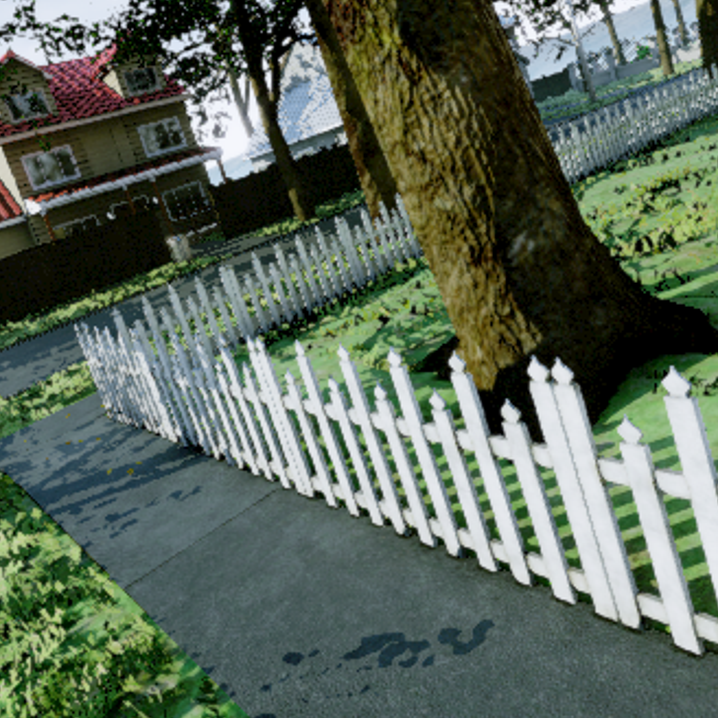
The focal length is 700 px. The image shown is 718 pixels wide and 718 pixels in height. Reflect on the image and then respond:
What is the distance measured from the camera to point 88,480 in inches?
254

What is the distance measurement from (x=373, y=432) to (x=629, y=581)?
4.76ft

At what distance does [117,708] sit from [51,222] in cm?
2710

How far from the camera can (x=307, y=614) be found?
12.2 feet

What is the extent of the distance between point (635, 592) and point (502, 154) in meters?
2.67

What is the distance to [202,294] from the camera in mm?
8877

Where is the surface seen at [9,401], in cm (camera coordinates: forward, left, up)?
(1107, 552, -60)

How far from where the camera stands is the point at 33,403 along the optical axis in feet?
34.3

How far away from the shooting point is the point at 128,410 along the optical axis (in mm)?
7567

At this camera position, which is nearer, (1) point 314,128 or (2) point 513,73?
(2) point 513,73

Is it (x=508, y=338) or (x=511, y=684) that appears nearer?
(x=511, y=684)

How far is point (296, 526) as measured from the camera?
14.9ft

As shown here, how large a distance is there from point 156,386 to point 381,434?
2.38m

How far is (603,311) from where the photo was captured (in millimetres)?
4718

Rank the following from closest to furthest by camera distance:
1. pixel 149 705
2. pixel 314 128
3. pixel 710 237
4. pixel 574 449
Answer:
pixel 574 449 → pixel 149 705 → pixel 710 237 → pixel 314 128

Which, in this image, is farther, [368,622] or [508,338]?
[508,338]

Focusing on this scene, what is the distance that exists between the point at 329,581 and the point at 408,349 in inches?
133

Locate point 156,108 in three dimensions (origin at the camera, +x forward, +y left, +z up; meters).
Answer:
(29.29, 8.97, 11.15)

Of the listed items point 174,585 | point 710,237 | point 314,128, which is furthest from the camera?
point 314,128

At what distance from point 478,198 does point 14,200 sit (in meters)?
27.7

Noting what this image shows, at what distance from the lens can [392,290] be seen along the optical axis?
9548 mm

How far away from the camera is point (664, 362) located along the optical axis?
485 cm

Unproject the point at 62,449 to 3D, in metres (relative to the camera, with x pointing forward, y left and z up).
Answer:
(7.71, 3.23, -0.93)
